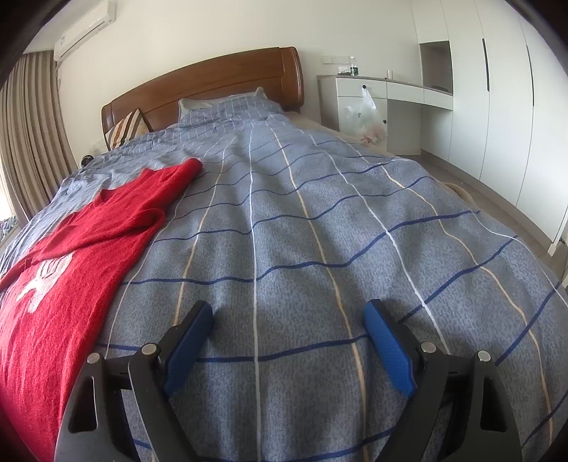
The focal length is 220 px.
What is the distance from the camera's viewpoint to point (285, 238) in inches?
5.64

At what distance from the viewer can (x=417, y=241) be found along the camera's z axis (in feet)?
0.378

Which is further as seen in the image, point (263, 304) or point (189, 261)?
point (189, 261)

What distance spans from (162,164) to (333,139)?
346mm

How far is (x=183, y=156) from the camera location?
422 millimetres

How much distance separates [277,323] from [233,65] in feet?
6.119

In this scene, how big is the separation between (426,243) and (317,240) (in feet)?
0.228

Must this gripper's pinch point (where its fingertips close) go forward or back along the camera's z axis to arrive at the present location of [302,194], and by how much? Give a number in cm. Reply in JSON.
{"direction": "forward", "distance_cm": 5.9}

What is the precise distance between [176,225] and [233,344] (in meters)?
0.136

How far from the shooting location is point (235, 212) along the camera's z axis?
0.186 meters

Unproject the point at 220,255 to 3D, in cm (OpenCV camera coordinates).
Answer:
(-4.3, 0.7, 13.8)

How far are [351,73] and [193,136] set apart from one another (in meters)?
1.211

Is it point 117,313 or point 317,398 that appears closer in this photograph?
point 317,398

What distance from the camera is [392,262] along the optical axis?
0.363 feet

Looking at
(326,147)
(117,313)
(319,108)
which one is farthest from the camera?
(319,108)

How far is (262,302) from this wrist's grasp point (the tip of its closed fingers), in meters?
0.024

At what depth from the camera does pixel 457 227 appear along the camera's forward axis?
0.380ft

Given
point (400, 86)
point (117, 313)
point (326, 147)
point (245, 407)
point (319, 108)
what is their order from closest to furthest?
point (245, 407)
point (117, 313)
point (326, 147)
point (400, 86)
point (319, 108)

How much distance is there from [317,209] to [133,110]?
6.700 feet

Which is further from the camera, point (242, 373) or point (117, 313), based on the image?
point (117, 313)

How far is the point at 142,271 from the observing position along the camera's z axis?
13.4 centimetres

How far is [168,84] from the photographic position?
47.87 inches

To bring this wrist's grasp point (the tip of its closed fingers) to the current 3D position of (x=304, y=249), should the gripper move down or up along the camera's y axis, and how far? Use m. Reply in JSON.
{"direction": "up", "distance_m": 0.033}

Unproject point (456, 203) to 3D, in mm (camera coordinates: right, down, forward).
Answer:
(140, -34, 139)

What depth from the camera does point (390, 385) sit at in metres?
0.066

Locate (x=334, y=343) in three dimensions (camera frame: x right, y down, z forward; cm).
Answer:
(2.1, 4.3, 8.6)

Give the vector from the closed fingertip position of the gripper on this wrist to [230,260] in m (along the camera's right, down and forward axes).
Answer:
(-0.036, -0.026, 0.006)
